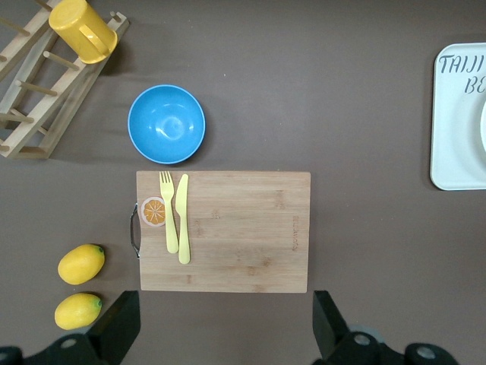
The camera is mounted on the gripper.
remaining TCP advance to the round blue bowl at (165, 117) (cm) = 39.1
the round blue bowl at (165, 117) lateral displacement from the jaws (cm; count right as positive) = -13.7
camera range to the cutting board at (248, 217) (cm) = 55.9
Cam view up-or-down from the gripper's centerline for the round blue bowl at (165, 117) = up
